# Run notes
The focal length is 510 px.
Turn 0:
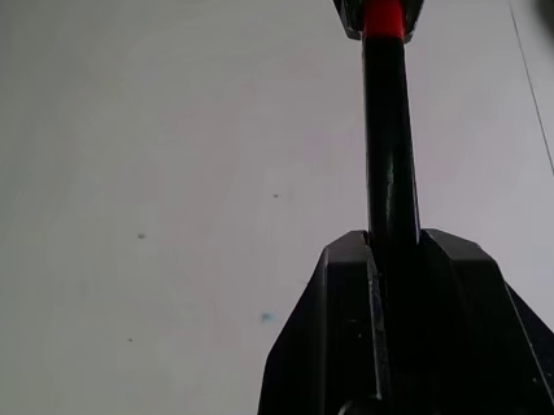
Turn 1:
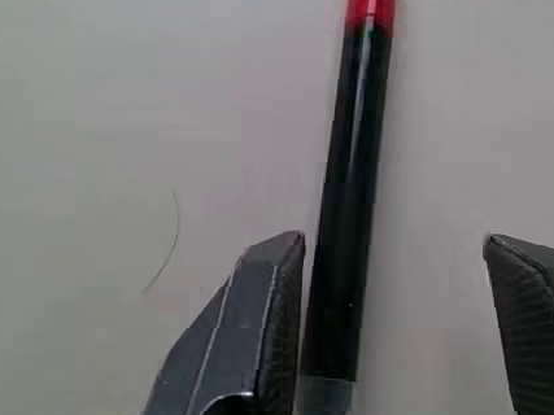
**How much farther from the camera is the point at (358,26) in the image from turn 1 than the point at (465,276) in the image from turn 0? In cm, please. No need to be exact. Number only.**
5

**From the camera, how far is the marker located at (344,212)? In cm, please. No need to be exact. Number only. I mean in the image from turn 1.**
11

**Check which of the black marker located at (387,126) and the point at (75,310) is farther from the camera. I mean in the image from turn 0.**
point at (75,310)

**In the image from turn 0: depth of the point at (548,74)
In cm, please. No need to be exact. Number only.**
37

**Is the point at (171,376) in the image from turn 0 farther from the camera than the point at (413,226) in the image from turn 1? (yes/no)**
Yes

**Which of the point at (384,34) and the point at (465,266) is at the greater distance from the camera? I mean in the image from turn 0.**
point at (384,34)

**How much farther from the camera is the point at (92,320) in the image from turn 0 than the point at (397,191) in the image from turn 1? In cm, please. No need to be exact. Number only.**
5

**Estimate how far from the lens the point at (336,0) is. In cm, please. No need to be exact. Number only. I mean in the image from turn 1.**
13

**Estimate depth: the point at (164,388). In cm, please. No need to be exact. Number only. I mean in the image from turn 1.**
6

